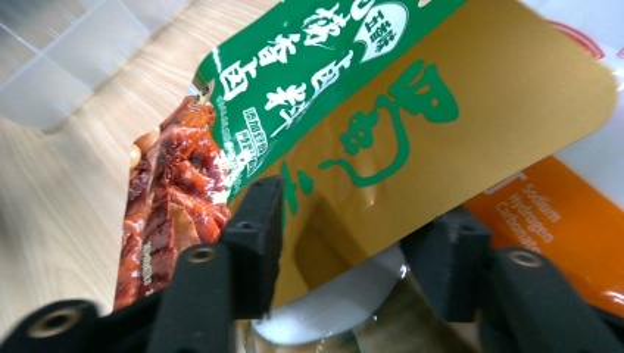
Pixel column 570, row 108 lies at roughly 72mm from the camera.
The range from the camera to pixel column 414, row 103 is 98mm.
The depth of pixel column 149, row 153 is 227mm.
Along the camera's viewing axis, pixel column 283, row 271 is 115mm out.
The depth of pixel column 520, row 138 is 76mm.
